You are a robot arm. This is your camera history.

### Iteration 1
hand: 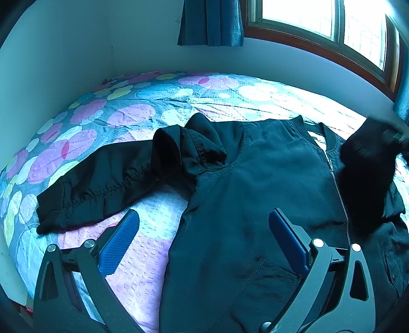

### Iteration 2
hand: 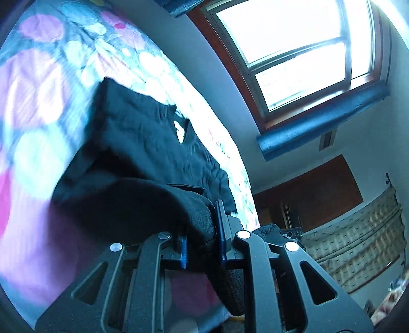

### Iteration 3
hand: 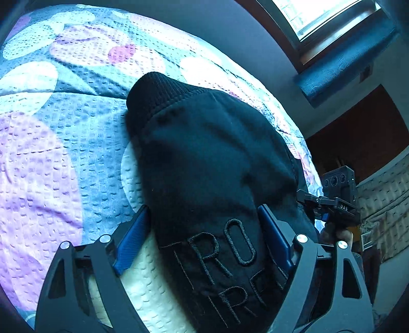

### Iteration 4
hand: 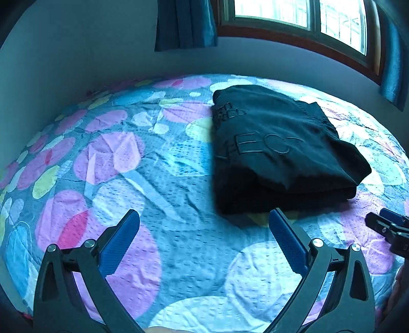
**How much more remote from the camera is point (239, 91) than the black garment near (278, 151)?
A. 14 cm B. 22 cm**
A

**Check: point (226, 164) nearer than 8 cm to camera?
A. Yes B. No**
B

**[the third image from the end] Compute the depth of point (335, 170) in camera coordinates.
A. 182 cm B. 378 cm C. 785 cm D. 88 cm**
A

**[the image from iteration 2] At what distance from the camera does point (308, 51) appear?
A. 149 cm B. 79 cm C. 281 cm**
B

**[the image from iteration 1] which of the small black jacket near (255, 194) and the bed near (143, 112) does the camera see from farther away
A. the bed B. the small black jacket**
A

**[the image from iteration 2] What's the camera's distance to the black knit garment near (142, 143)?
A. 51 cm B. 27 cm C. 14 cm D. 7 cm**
B

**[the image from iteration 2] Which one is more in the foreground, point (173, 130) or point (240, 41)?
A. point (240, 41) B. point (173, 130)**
B

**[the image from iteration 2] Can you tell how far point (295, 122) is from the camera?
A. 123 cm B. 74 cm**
A

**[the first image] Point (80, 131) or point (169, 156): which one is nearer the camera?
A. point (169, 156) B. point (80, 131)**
A

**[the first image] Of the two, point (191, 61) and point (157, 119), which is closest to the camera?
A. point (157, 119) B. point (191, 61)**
A

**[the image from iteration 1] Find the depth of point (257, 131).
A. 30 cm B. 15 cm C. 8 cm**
A

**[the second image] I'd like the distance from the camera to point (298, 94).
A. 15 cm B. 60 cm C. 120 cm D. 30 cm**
C

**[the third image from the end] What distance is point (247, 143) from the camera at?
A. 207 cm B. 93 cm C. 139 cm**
C

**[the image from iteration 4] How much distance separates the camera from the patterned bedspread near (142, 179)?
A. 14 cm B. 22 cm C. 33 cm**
B

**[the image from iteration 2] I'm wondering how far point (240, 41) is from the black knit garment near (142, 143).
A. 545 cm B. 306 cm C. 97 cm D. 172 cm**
C

